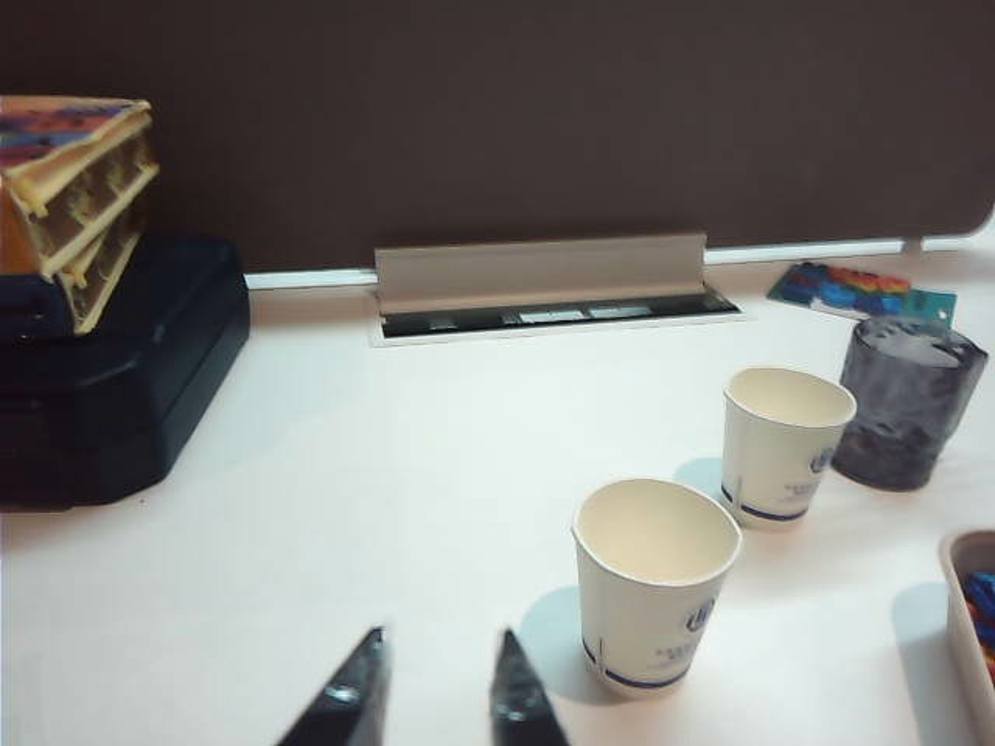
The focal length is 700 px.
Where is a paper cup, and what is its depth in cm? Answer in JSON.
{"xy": [658, 547], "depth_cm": 36.2}
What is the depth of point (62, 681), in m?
0.341
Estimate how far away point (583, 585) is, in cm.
32.5
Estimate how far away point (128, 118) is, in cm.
56.1
